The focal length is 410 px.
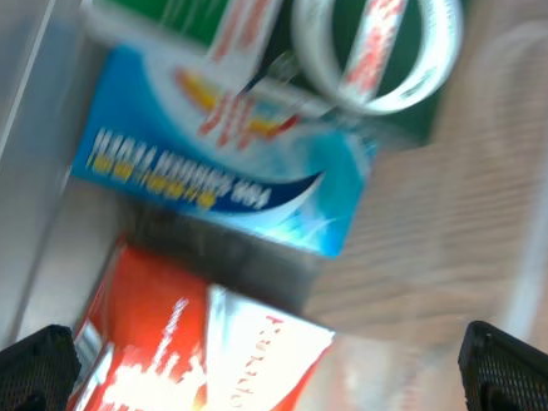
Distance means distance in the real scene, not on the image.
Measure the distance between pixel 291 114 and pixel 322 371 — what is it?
11.9cm

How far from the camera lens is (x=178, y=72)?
0.144 metres

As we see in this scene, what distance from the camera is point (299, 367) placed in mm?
152

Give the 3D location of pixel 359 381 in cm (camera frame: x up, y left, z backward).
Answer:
(-8.4, -4.1, -19.7)

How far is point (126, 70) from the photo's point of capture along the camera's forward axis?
140mm

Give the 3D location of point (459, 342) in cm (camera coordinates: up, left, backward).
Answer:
(-7.0, -9.5, -21.2)

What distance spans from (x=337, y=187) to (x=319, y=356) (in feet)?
0.217

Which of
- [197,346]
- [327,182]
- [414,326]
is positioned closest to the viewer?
[197,346]

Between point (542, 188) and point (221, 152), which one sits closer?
point (221, 152)

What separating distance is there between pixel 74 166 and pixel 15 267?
50 mm

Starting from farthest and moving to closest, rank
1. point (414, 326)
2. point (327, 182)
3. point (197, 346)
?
1. point (414, 326)
2. point (327, 182)
3. point (197, 346)

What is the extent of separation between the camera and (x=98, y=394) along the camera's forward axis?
0.137 meters

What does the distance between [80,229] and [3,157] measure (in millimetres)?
39

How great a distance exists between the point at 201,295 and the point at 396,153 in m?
0.114

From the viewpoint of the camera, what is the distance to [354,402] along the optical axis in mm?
197

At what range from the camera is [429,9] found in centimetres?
13.5

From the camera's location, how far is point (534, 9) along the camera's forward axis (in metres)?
0.212

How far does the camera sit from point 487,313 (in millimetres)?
216

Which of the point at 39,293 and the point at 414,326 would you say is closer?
the point at 39,293

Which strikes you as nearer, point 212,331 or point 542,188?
point 212,331

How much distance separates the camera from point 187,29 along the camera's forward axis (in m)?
0.125

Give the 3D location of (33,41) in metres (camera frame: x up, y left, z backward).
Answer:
(0.062, 0.091, -0.149)

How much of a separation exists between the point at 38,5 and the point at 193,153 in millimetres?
82
